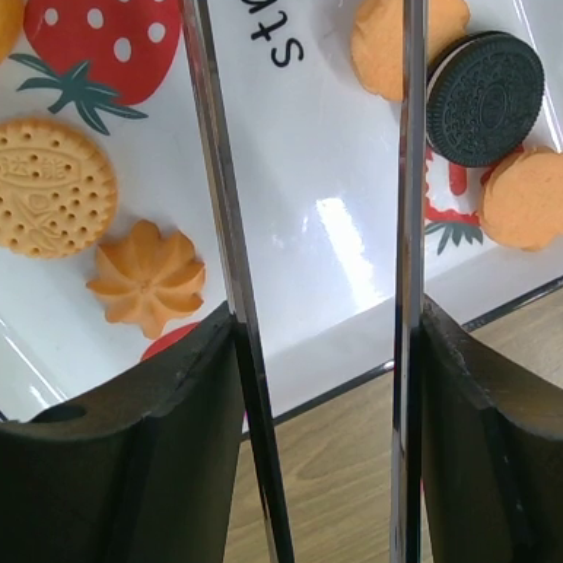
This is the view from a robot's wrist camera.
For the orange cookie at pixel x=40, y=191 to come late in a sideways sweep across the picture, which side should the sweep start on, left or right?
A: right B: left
A: right
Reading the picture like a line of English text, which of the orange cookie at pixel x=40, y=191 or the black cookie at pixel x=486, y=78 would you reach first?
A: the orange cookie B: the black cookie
A: the orange cookie
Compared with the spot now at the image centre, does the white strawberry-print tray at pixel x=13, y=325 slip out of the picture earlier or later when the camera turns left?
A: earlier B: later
B: later
